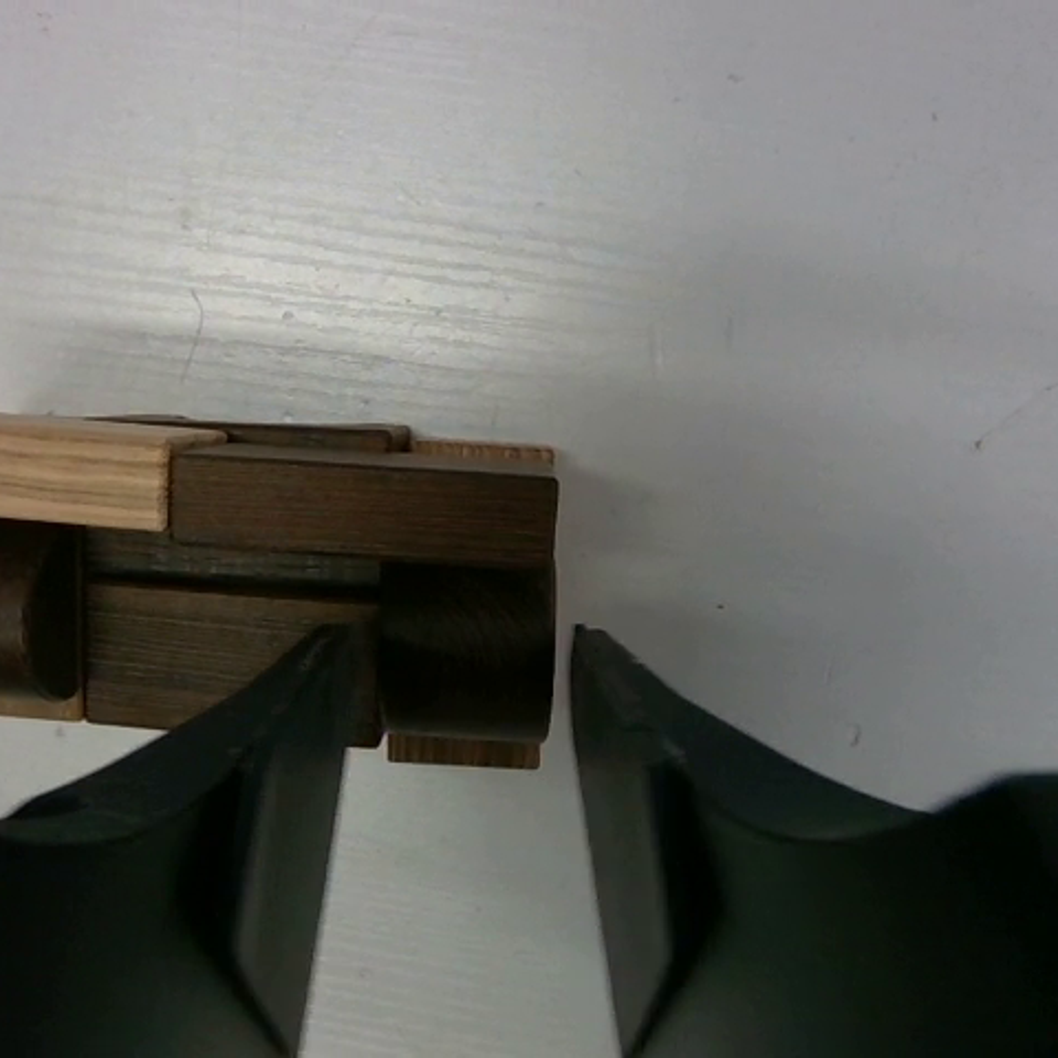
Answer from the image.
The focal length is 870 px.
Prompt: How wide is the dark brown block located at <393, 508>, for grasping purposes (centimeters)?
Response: 1.5 cm.

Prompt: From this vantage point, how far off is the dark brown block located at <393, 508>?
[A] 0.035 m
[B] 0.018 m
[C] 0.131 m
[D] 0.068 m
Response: C

